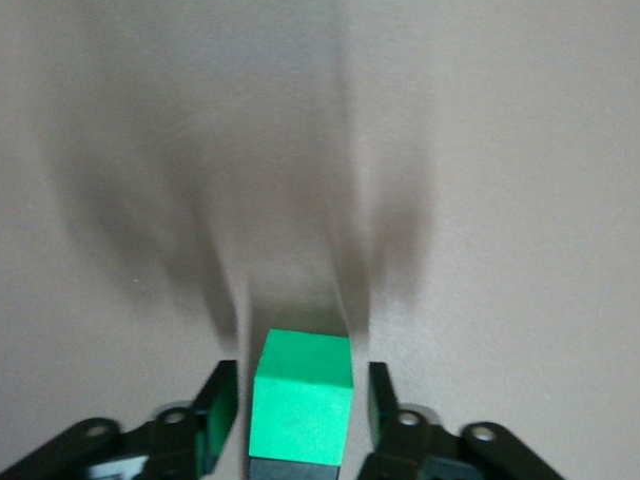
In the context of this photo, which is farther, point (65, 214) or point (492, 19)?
point (65, 214)

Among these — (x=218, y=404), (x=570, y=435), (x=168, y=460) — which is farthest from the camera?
(x=570, y=435)

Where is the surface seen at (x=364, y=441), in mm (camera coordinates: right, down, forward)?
(20, 90, 181)

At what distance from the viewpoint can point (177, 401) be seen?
0.175 m

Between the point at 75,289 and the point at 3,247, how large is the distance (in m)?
0.030

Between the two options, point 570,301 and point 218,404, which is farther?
point 570,301

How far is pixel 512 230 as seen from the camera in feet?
0.511

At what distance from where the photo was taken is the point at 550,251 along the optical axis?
0.157 meters

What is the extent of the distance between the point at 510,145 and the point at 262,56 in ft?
0.306

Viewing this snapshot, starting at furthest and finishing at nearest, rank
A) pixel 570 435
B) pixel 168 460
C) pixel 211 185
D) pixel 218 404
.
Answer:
pixel 570 435
pixel 211 185
pixel 218 404
pixel 168 460

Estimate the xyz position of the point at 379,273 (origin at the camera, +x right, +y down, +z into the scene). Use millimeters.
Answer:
(23, 13, 162)

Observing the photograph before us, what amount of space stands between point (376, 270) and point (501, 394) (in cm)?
8.0

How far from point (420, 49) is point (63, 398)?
0.198 metres

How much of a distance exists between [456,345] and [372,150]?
8.8 cm

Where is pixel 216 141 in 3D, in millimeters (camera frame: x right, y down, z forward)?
(-37, -35, 147)

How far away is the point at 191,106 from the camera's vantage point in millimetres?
145

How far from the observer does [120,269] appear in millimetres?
160

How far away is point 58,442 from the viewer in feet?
0.338

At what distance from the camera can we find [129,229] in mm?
157

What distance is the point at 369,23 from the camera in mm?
136

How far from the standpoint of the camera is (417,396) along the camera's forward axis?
173 mm

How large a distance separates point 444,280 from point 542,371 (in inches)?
2.45

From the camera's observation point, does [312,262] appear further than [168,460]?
Yes
